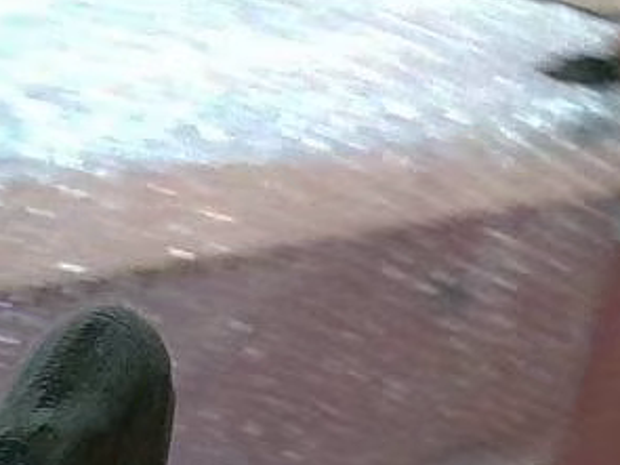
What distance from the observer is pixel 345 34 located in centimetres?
34.4

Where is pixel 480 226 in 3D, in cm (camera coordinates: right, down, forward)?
(7.8, -0.3, 39.2)

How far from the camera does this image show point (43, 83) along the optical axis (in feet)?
0.98

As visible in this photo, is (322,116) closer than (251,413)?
Yes

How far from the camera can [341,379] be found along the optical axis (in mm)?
411

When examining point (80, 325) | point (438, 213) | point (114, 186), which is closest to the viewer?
point (80, 325)

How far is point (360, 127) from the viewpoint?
1.082ft

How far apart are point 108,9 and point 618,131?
223 millimetres

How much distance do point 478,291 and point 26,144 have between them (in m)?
0.22

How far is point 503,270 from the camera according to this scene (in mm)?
412

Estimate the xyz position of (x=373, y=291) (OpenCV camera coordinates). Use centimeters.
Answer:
(2.9, 2.7, 39.0)

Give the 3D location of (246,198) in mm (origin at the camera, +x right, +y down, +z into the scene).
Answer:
(-23, -12, 330)

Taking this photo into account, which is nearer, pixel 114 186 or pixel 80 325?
pixel 80 325

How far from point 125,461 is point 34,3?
0.950ft

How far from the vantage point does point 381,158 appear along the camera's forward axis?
0.34 m

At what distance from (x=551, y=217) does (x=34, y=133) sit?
0.23 meters

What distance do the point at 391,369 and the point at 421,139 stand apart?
0.421 feet

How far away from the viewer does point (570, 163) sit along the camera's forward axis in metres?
0.38

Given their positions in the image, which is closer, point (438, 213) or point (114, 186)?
point (114, 186)

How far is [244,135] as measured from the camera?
31.6 centimetres

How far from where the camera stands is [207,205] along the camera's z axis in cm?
32.6

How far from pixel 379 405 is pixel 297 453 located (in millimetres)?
48

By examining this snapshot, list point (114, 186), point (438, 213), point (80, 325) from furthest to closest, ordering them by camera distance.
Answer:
point (438, 213) → point (114, 186) → point (80, 325)
